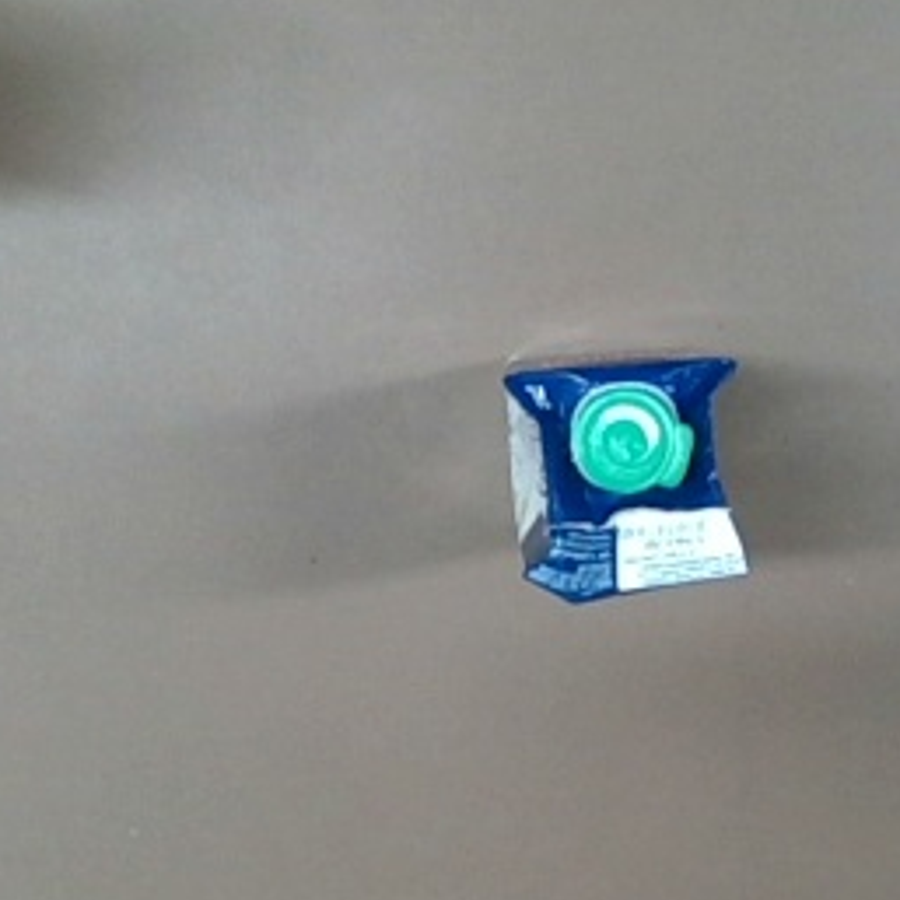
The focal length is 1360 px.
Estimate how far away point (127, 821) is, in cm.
63.6
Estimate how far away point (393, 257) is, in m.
0.593
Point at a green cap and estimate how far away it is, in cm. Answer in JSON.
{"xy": [628, 439], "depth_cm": 40.3}
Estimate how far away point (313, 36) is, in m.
0.578
